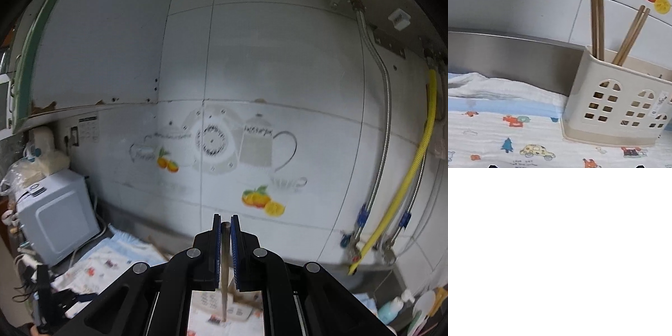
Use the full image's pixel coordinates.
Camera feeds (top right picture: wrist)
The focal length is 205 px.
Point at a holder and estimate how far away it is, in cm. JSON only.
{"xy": [622, 107], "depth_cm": 30.2}
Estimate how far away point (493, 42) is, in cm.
32.1
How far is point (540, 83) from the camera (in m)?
0.387
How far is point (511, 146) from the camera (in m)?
0.284
